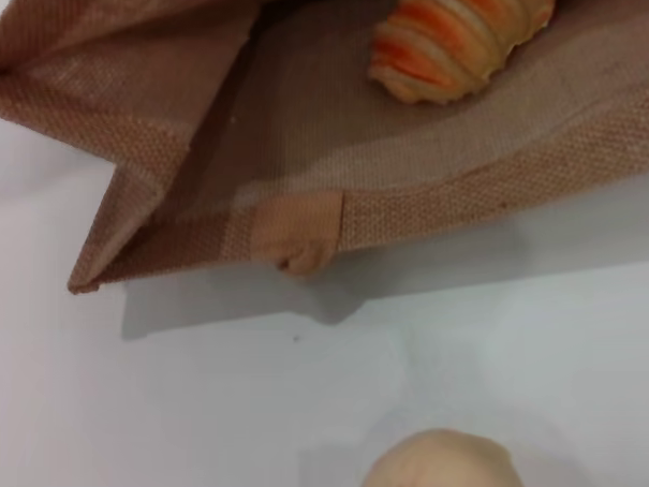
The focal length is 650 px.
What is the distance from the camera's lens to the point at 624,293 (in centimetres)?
25.6

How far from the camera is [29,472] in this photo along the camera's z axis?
0.289m

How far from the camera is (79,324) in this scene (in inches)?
12.70

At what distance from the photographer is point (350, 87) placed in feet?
1.094

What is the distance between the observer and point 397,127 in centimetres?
31.0

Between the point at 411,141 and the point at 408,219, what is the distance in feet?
0.163

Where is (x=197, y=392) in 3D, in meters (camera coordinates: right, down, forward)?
(-0.056, 0.065, 0.287)

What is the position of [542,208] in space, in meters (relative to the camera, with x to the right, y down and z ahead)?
(0.095, -0.015, 0.284)

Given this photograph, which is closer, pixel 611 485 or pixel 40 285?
pixel 611 485

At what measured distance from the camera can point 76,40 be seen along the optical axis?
0.858 feet

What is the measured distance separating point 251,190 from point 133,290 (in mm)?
78

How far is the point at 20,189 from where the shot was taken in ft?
1.262

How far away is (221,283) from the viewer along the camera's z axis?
312mm

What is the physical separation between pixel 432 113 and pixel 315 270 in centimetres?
9.7

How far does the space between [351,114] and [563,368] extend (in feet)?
0.510

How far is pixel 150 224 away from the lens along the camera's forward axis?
12.30 inches

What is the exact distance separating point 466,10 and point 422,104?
48 millimetres

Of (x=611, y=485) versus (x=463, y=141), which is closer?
(x=611, y=485)

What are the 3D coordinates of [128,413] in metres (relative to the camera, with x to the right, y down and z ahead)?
(-0.087, 0.076, 0.291)

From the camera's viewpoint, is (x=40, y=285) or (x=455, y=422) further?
(x=40, y=285)

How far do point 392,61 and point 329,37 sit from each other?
6.8cm
